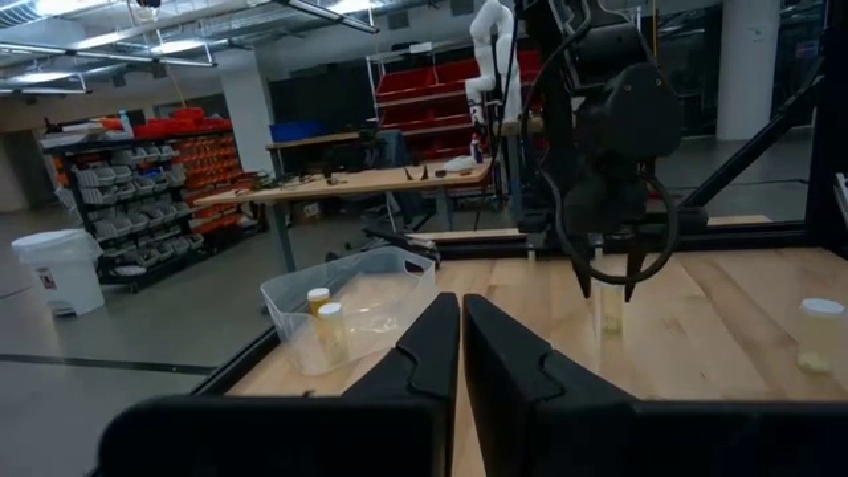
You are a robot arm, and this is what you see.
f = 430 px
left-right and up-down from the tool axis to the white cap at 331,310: 11.7 centimetres to the left; 17.8 centimetres down
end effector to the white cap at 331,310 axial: 32.4 centimetres
